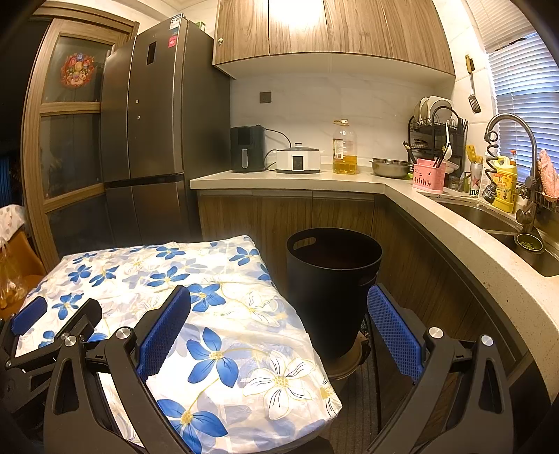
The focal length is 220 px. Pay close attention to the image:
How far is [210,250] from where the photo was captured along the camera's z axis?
2.125ft

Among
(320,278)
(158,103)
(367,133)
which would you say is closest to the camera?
(320,278)

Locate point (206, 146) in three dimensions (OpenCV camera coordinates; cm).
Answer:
(-43.4, -49.8, 119.3)

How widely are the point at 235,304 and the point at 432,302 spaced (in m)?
0.465

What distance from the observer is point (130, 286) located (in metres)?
0.404

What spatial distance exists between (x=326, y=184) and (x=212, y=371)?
33.74 inches

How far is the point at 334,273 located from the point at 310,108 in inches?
52.42

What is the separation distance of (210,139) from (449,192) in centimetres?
138.1

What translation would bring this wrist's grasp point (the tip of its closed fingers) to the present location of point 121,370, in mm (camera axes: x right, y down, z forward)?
(-54, 11, -83)

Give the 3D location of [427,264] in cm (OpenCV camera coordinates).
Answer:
(40.0, 9.7, 47.1)

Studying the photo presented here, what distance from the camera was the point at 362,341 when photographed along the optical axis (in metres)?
0.588

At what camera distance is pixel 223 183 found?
1038 mm

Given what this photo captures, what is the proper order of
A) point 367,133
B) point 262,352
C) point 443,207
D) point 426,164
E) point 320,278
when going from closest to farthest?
point 262,352 < point 320,278 < point 443,207 < point 426,164 < point 367,133

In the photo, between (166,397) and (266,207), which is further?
(266,207)

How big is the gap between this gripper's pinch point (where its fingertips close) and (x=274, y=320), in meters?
0.268

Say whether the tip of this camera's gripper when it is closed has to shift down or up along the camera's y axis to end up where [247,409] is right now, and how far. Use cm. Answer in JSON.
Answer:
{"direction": "down", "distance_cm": 19.6}

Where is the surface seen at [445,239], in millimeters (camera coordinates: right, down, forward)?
(355, 24, 357)

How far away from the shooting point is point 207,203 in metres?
1.113

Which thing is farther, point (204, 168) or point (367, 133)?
point (367, 133)

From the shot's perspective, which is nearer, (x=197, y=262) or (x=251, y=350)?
(x=251, y=350)

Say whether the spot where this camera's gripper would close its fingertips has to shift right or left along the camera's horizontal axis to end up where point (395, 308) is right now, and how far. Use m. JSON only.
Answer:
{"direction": "right", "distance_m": 0.056}

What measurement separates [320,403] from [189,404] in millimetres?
175

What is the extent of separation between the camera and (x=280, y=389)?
230 mm

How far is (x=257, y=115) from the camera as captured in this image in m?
1.416

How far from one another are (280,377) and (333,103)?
1542mm

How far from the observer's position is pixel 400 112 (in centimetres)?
118.7

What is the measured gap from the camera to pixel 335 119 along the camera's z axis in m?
1.321
